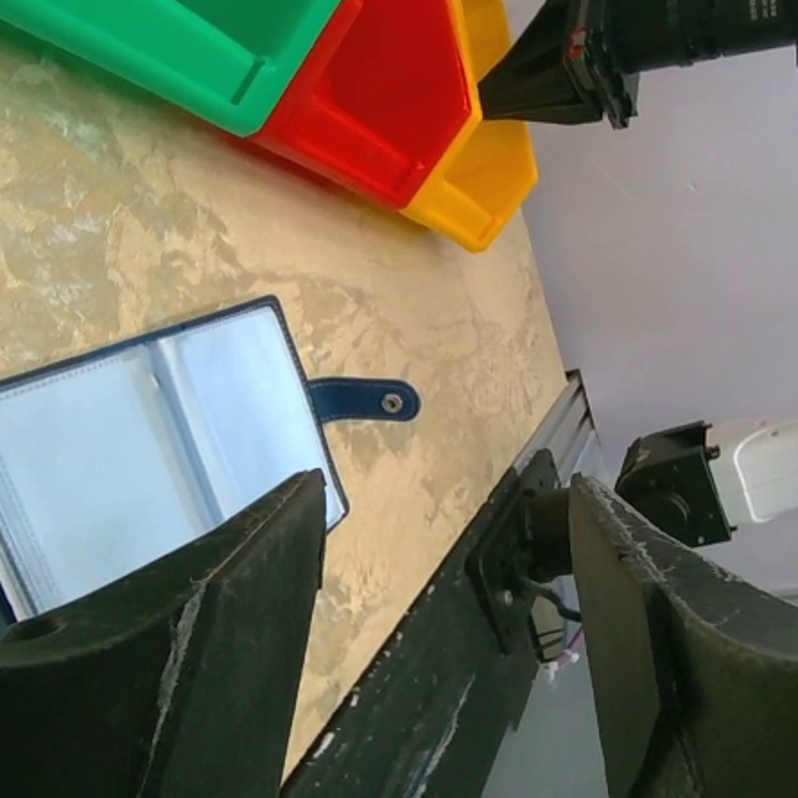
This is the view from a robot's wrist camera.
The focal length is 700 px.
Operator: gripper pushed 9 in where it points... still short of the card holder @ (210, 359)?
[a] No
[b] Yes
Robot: a
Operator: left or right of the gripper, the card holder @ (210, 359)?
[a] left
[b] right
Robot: a
